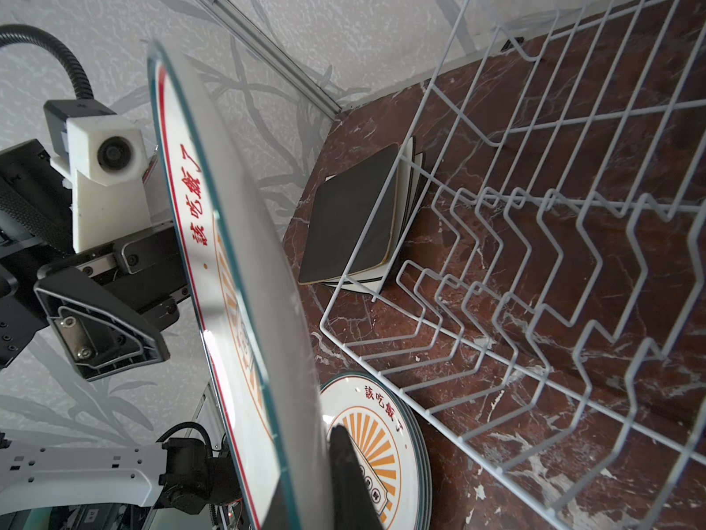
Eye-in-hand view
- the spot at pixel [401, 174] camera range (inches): 17.9
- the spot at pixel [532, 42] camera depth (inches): 16.7
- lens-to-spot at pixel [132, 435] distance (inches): 26.6
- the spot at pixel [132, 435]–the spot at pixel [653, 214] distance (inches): 38.8
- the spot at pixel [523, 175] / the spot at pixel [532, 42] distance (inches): 7.6
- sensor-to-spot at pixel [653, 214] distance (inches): 10.7
